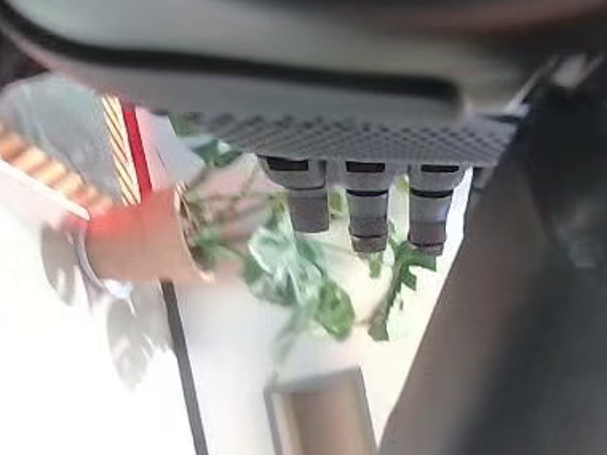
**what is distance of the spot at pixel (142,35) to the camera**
about 7 cm

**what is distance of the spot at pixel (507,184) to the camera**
about 6 cm

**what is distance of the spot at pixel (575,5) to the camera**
about 5 cm

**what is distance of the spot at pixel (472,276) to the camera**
about 6 cm

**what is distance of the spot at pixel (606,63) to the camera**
about 5 cm

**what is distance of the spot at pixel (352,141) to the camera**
about 8 cm

